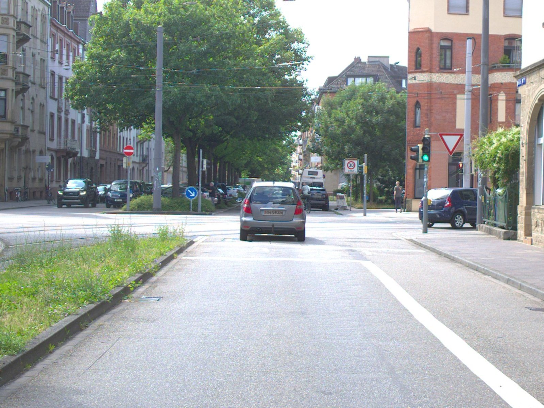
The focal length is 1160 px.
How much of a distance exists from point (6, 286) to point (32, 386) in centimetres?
580

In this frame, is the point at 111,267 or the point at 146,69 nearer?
the point at 111,267

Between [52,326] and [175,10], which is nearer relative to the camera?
[52,326]

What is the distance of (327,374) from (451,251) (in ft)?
59.7

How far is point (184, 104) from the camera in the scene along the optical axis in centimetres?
6203

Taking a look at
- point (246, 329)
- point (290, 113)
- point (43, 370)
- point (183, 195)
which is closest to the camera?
point (43, 370)

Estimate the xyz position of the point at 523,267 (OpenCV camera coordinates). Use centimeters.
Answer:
(471, 118, 2177)

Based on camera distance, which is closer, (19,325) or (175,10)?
(19,325)

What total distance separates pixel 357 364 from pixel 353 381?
0.94 meters

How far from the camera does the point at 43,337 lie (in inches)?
417

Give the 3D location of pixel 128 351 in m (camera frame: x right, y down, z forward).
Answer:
(-1.32, 1.34, 10.68)

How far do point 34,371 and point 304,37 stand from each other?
71047mm

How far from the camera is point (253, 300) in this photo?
15500 millimetres

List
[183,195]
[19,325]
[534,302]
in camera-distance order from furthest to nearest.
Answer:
[183,195] > [534,302] > [19,325]

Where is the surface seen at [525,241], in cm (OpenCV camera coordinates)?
(670, 98, 3070)

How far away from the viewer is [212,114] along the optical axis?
69209mm

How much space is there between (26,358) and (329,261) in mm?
13782

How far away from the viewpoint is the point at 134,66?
62033mm

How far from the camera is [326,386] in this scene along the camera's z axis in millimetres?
8971

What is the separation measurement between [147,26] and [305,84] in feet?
61.4

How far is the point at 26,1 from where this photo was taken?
7933cm

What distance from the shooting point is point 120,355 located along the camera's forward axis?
10.4 m

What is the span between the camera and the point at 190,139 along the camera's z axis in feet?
222
